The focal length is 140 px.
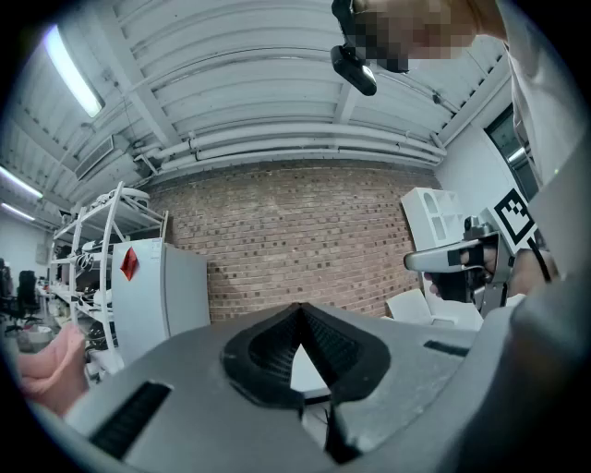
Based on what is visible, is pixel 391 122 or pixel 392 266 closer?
pixel 392 266

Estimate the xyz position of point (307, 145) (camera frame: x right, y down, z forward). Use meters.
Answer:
(0.108, -0.936, 1.308)

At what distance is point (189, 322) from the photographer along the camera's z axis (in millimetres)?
696

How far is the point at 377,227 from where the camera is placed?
135.7 cm

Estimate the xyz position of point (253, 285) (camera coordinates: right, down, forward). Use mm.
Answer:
(-371, 430, 1129)

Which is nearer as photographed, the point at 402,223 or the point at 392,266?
the point at 392,266

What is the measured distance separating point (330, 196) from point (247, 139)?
1.042 metres

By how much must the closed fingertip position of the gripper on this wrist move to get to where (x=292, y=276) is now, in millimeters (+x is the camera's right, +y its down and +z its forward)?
(-46, 307, 1062)

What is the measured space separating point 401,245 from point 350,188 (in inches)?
33.34

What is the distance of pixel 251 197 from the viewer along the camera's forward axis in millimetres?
1350

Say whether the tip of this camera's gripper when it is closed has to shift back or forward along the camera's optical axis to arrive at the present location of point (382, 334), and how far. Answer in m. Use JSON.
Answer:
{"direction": "back", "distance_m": 0.054}

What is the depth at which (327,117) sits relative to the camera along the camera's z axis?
1.362 meters

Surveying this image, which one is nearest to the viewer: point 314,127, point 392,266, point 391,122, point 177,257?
point 177,257

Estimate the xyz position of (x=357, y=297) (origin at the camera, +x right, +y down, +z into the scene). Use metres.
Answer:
(0.559, 0.577, 1.152)

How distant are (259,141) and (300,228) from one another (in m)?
0.961

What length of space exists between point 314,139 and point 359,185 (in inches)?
28.13

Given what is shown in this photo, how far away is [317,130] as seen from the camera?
1.140 m

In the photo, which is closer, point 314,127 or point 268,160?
point 314,127

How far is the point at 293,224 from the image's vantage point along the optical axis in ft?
4.264

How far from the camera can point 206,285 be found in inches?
39.97

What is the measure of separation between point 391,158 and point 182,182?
2.757m

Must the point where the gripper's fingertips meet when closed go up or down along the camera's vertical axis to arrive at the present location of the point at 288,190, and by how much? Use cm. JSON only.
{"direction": "up", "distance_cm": 51.0}

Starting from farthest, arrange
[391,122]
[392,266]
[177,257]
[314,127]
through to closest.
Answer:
[391,122], [392,266], [314,127], [177,257]

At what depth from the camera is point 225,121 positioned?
1205mm

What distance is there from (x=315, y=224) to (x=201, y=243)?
3.642 ft

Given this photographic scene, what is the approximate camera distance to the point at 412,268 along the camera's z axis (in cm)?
16.8

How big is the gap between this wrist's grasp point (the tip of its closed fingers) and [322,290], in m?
1.153
